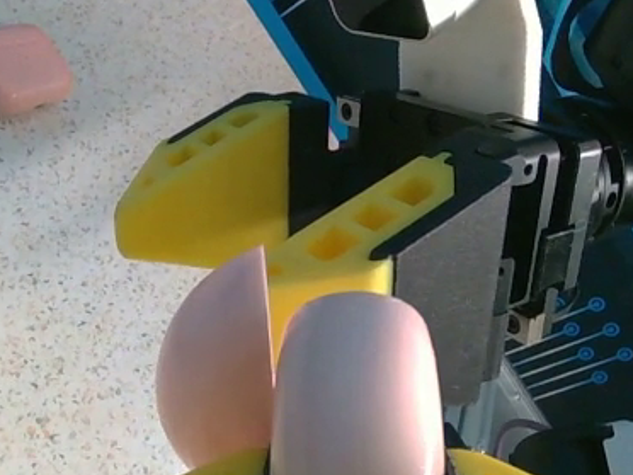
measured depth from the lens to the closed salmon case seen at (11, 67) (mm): 338
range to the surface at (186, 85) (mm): 493
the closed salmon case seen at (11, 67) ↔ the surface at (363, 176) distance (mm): 220
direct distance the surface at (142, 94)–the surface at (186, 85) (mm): 53
